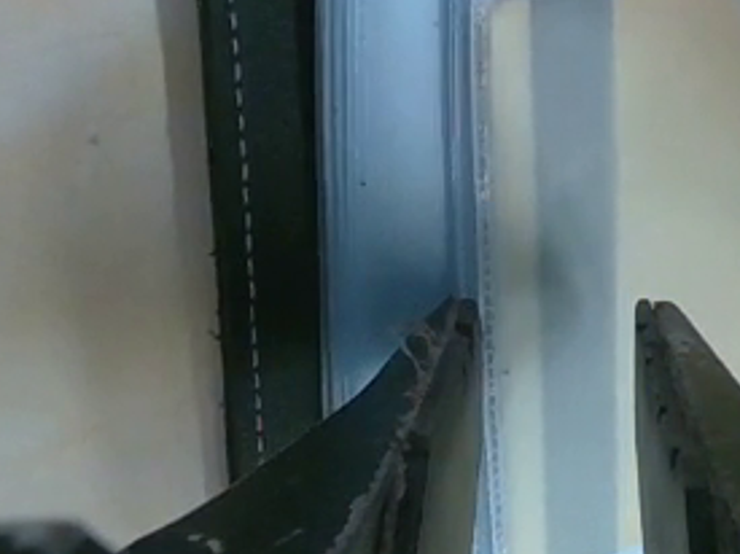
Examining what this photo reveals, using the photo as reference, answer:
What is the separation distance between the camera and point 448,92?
0.142 m

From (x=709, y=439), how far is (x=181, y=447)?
0.075m

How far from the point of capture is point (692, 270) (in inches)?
6.67

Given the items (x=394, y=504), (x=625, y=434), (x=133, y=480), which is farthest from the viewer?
(x=625, y=434)

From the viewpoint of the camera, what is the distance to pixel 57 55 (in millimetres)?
132

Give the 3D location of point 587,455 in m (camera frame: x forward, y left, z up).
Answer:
(0.169, -0.032, -0.026)

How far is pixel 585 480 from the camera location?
17.0 centimetres

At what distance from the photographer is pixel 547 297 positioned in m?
0.157

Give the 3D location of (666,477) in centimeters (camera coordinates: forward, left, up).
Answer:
(11.6, -3.0, -2.0)

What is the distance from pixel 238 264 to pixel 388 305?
0.81 inches

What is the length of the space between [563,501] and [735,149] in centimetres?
5.8

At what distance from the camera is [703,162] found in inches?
6.44

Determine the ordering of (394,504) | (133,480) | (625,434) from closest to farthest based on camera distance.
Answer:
(394,504), (133,480), (625,434)

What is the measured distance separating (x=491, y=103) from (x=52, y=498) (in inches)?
2.77

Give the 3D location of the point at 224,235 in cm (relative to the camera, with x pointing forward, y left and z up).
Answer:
(13.9, 1.6, 0.5)

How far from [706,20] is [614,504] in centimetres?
7.3

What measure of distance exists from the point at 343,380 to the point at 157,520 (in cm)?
2.9

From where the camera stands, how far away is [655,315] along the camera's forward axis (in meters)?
0.143

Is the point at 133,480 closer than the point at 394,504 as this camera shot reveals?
No

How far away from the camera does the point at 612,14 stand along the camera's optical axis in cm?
14.8

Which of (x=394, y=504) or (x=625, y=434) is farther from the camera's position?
(x=625, y=434)

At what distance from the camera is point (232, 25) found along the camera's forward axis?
0.130 m
